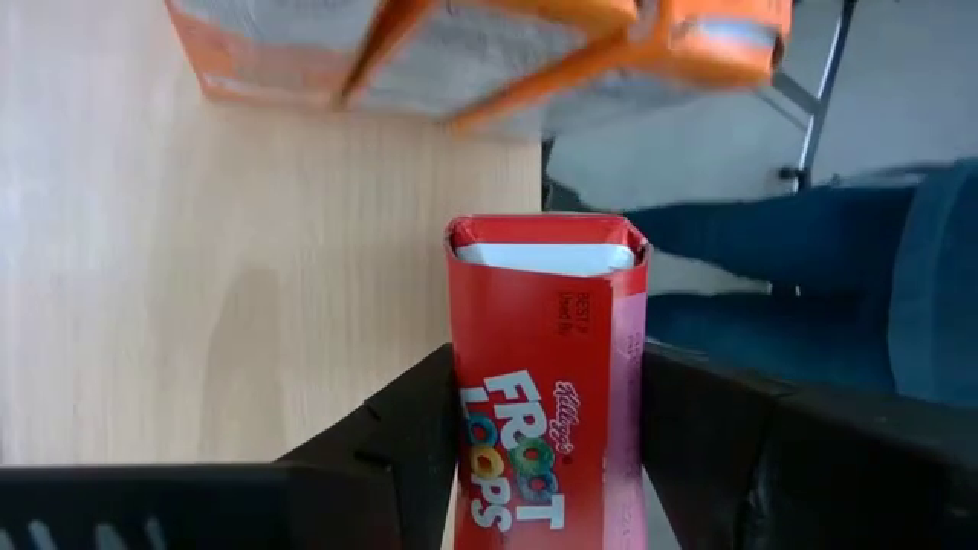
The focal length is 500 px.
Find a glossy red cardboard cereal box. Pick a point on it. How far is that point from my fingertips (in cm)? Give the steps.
Where the fingertips would meet: at (538, 365), depth ≈ 11.0 cm
Glossy red cardboard cereal box: at (546, 367), depth ≈ 8.3 cm
Ahead = object depth - fingertip depth = 8.3 - 11.0 = -2.7 cm
Right of the fingertips ≈ -0.1 cm
Down from the fingertips ≈ -0.4 cm
Straight-line distance = √(ahead² + right² + down²) = √((-2.7)² + (-0.1)² + (-0.4)²) = 2.7 cm
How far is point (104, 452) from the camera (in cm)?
16.3
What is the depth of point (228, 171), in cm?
17.3
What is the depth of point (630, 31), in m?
0.106
